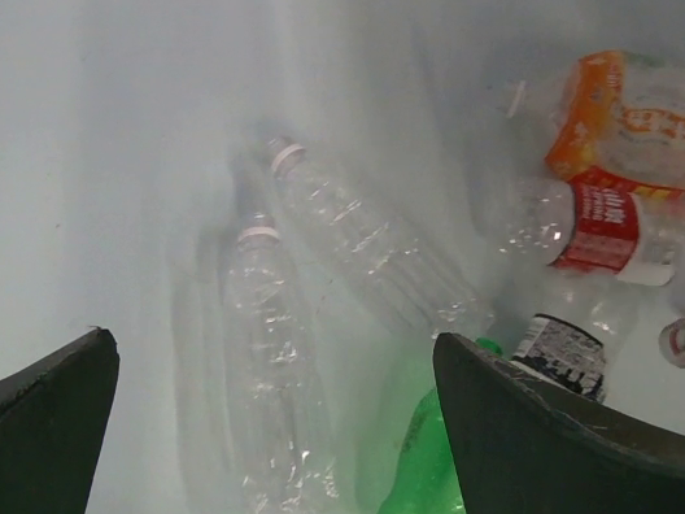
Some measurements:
- Please tell me the depth of the spot at pixel (497, 502) as seen from the camera. (in inches) Number only.
= 4.4
- Please tell me the depth of the spot at pixel (372, 231) as seen from the camera. (in inches) Number only.
= 17.5
- Please tell me the depth of the spot at pixel (376, 377) as seen from the camera. (in inches) Number only.
= 16.2
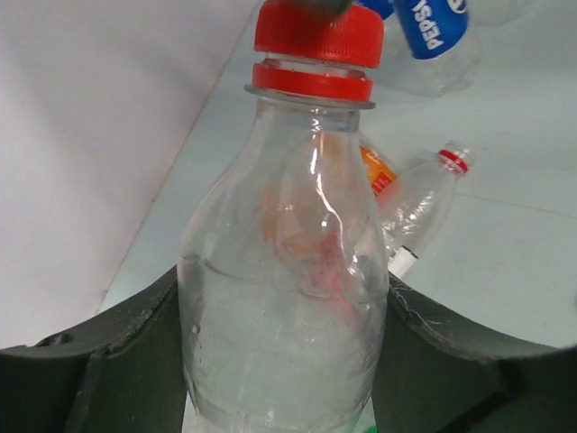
- Please tell me the depth of the spot at pixel (250, 233) as seen from the camera. (in inches) Number only.
= 3.6
- Please tell me the depth of the spot at pixel (15, 125) as seen from the camera. (in inches) Number only.
= 19.8
- Please tell me the depth of the spot at pixel (535, 39) as seen from the camera. (in inches) Number only.
= 14.9
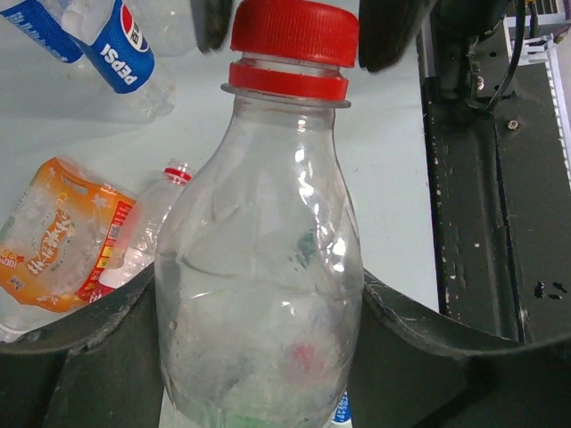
- Please tell me the depth of the spot at pixel (197, 111) as seen from the camera. (in inches) Number only.
= 17.6
- Please tell me the depth of the spot at pixel (481, 268) as seen from the camera. (in inches) Number only.
= 14.3
- Please tell me the depth of the spot at pixel (424, 175) as seen from the camera. (in inches) Number only.
= 15.6
